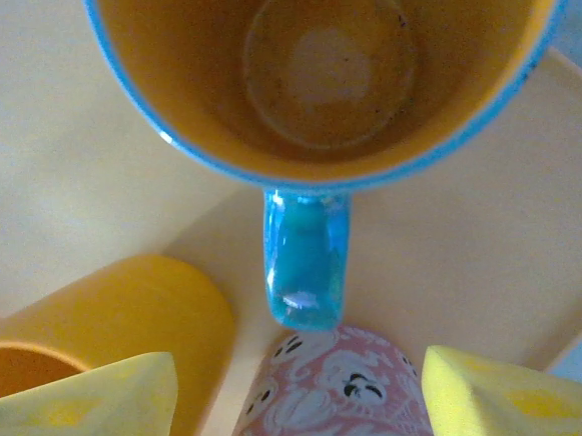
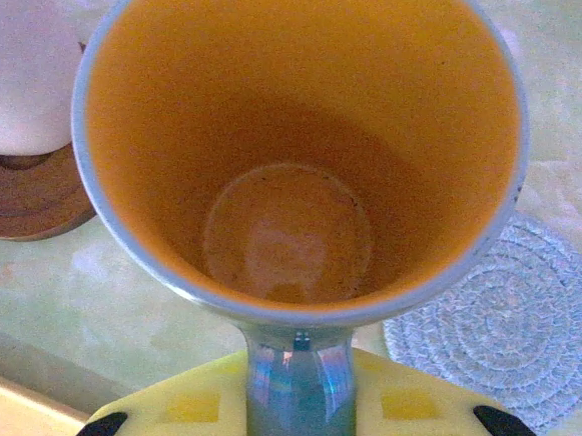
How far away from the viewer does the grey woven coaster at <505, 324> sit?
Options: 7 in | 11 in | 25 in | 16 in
7 in
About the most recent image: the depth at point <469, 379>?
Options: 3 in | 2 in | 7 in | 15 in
7 in
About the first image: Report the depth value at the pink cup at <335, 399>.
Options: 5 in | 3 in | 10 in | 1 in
5 in
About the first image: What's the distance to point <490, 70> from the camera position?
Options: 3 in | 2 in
3 in
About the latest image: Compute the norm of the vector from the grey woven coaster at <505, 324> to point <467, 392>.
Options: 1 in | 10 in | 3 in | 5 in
5 in
